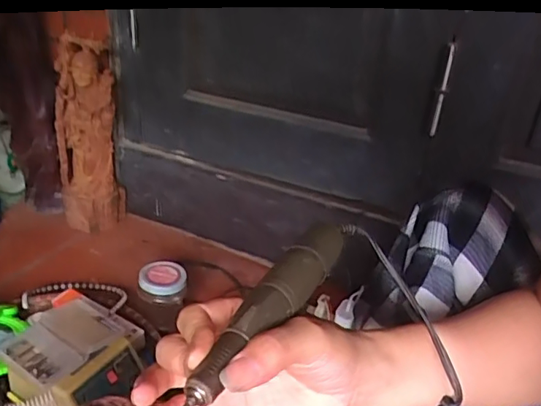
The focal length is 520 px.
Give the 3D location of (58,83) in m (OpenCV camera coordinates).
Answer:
(-0.335, -0.189, 0.824)

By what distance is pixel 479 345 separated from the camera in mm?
351

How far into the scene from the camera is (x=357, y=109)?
765 millimetres

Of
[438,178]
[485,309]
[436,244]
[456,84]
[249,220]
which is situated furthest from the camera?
[249,220]

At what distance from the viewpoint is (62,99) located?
84.2 cm

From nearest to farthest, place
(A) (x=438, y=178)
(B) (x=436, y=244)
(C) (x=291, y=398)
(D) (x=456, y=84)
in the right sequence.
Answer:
(C) (x=291, y=398) → (B) (x=436, y=244) → (D) (x=456, y=84) → (A) (x=438, y=178)

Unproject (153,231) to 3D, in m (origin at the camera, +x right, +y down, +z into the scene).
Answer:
(-0.229, 0.055, 1.022)

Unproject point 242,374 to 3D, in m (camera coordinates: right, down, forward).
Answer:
(-0.013, 0.080, 0.243)

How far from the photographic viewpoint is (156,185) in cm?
95.8

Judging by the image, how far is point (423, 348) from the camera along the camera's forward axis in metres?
0.336

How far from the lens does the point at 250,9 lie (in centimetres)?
54.8

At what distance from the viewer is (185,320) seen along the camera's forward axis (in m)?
0.275

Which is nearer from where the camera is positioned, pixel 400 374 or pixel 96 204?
pixel 400 374

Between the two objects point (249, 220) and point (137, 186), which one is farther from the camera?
point (137, 186)

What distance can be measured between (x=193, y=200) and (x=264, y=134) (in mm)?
204

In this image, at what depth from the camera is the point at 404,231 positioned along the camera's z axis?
1.720 ft

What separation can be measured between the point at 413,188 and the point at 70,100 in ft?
1.826

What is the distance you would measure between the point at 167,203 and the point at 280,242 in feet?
0.753

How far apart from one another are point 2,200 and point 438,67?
840 mm

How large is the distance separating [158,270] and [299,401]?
1.706 feet

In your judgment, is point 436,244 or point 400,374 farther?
point 436,244

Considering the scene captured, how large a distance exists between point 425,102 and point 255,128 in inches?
10.26

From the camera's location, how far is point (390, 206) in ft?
2.744
